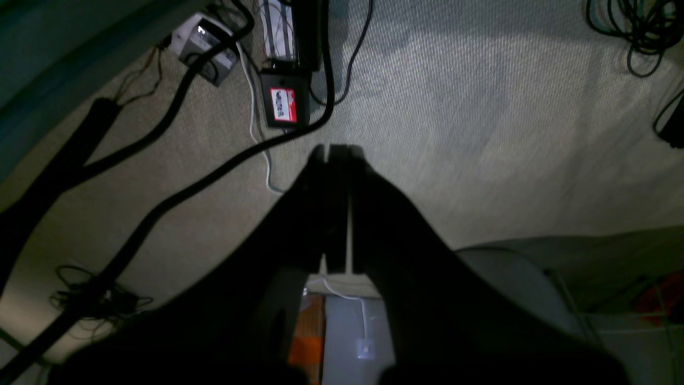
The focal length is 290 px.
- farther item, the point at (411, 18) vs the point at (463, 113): point at (463, 113)
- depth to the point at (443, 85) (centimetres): 53
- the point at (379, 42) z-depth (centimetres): 48
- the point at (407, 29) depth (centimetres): 46
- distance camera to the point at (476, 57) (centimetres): 49
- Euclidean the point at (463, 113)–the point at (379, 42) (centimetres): 22
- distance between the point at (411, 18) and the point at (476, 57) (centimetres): 13
